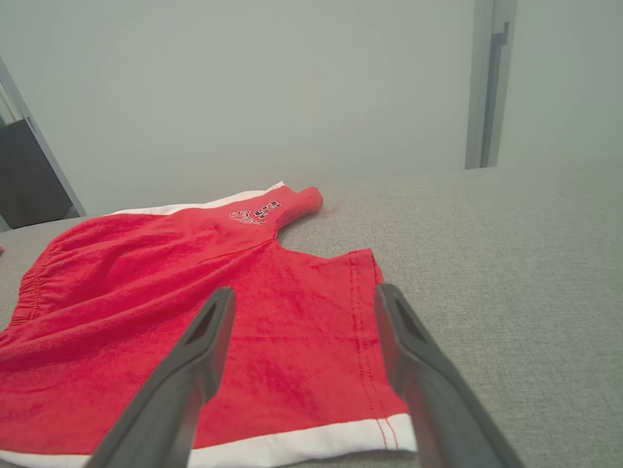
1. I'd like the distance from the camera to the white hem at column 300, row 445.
Approximately 6.4 inches.
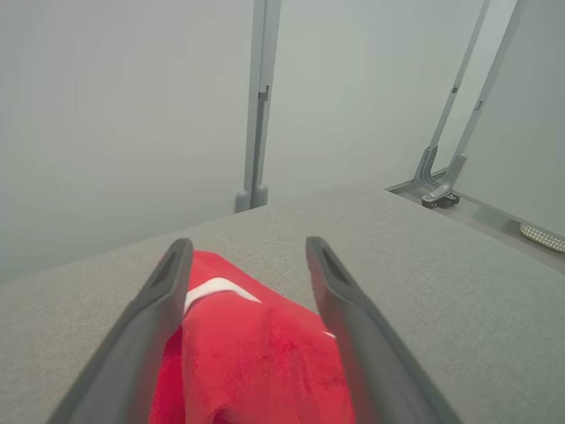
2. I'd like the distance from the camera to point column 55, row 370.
Approximately 7.6 inches.
